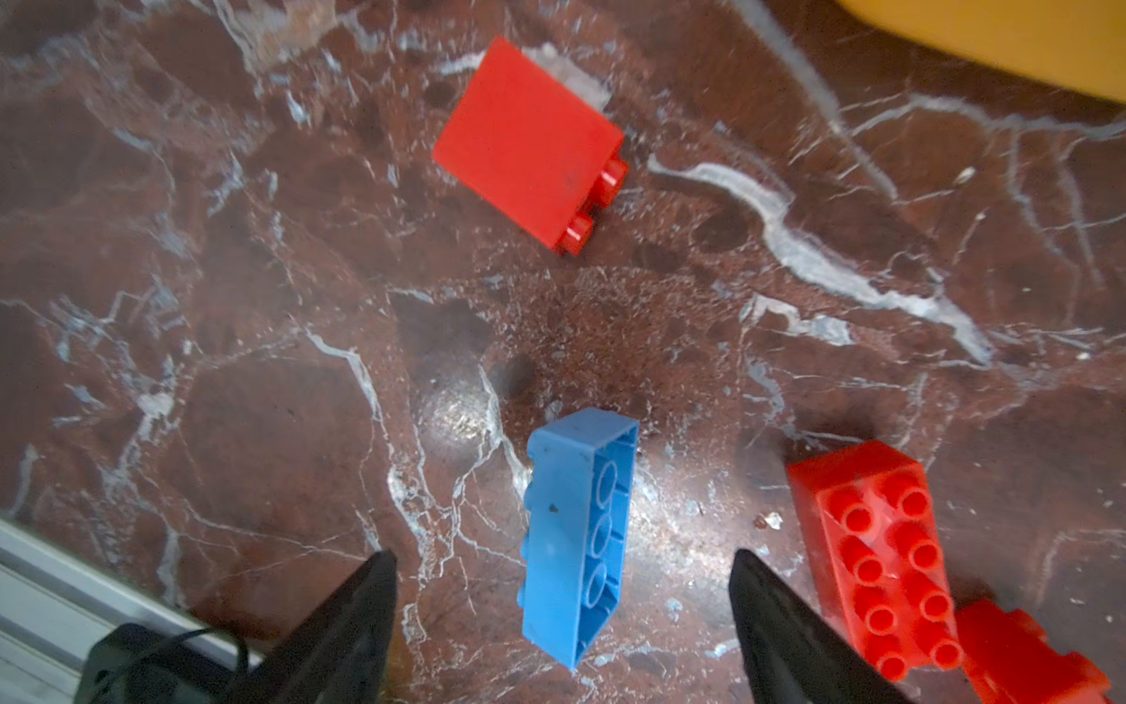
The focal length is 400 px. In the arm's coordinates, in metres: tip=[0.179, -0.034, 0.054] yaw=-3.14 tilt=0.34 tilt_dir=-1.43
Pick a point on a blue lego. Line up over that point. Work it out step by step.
Blue lego: at (576, 497)
Spot straight below the gripper: (560, 530)
Offset right in the picture ~ 0.005 m
Offset up in the picture ~ 0.010 m
Picture right, in the arm's axes = (cos(yaw), sin(yaw)) = (cos(-3.14), sin(-3.14)) = (-1.000, -0.002)
Picture up, in the arm's axes = (-sin(yaw), cos(yaw)) = (0.002, -1.000)
Move = offset right * picture right + offset up * picture up = 0.005 * (-1.000, -0.002) + 0.010 * (0.002, -1.000) = (-0.005, -0.010) m
New position = tip + move = (0.179, -0.034) + (-0.005, -0.010) = (0.174, -0.044) m
Distance to move = sqrt((-0.005)**2 + (-0.010)**2) = 0.011 m
Lined up already (within 0.02 m)? 0.011 < 0.02, so yes
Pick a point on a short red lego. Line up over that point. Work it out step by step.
Short red lego: at (525, 142)
Spot straight below the gripper: (560, 530)
Offset right in the picture ~ -0.008 m
Offset up in the picture ~ 0.098 m
Picture right, in the arm's axes = (cos(yaw), sin(yaw)) = (cos(-3.14), sin(-3.14)) = (-1.000, -0.002)
Picture up, in the arm's axes = (-sin(yaw), cos(yaw)) = (0.002, -1.000)
Move = offset right * picture right + offset up * picture up = -0.008 * (-1.000, -0.002) + 0.098 * (0.002, -1.000) = (0.008, -0.098) m
New position = tip + move = (0.179, -0.034) + (0.008, -0.098) = (0.187, -0.132) m
Distance to move = sqrt(0.008**2 + (-0.098)**2) = 0.098 m
Lined up already (within 0.02 m)? 0.098 >= 0.02, so no
